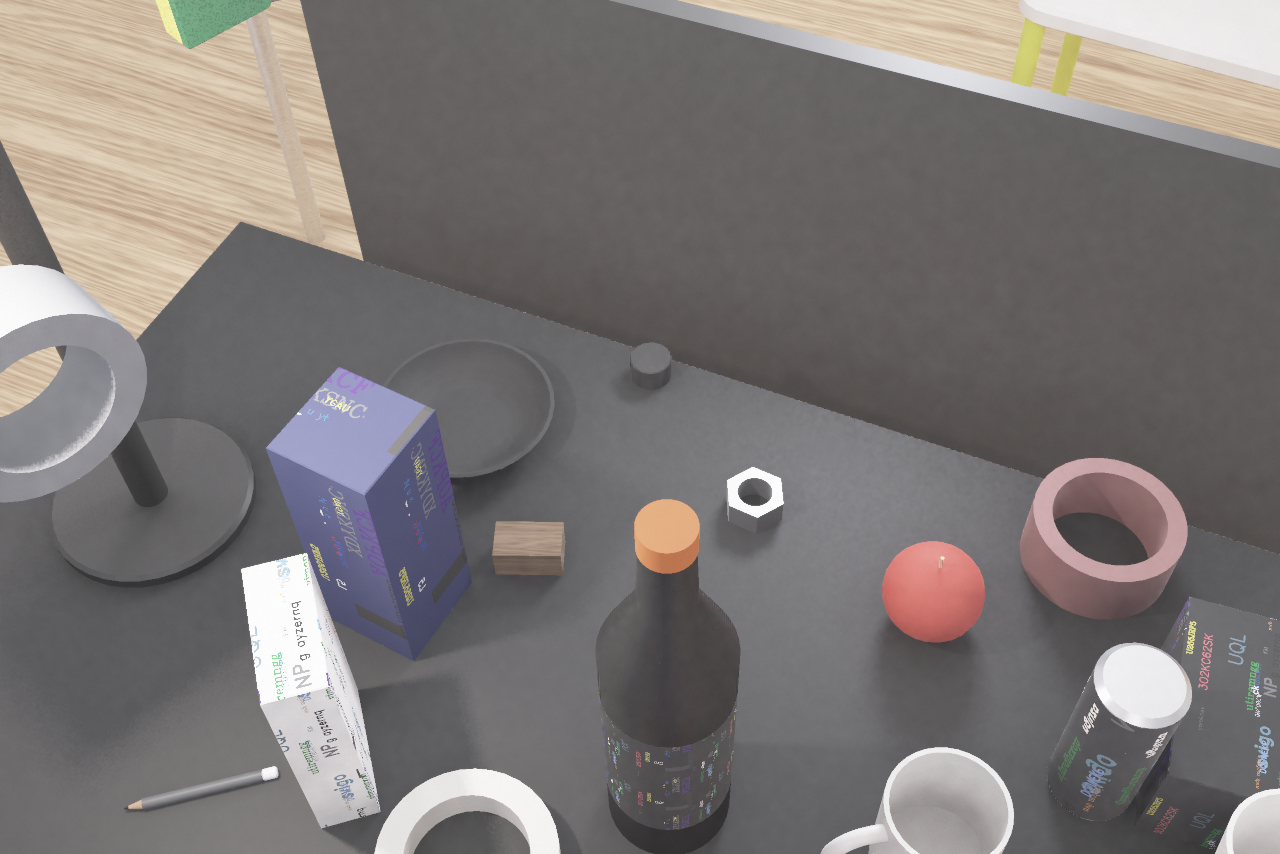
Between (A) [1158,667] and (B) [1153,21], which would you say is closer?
(A) [1158,667]

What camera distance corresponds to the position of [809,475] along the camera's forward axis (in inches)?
40.79

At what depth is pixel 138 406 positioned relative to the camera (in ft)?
2.460

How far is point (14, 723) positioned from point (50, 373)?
1212mm

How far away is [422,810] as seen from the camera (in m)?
0.856

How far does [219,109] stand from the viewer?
7.813ft

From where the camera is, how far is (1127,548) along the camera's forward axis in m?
0.991

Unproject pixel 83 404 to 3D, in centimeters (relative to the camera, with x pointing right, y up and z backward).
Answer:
(-29.5, 1.2, -74.7)

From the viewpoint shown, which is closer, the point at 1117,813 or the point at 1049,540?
the point at 1117,813

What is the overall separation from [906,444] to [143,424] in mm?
572

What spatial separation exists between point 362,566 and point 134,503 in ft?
0.792

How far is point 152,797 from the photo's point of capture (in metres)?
0.883

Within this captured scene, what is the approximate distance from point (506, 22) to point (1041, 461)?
599 mm

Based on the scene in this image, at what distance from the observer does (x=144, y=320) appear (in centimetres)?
208.3

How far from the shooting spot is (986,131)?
1020 millimetres

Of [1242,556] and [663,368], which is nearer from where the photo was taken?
[1242,556]

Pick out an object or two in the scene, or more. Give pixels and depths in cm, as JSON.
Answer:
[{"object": "pen", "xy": [205, 789], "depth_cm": 88.6}, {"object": "box", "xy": [374, 510], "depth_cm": 81.3}]

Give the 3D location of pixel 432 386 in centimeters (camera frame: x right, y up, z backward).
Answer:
(-16.0, 3.1, -108.6)
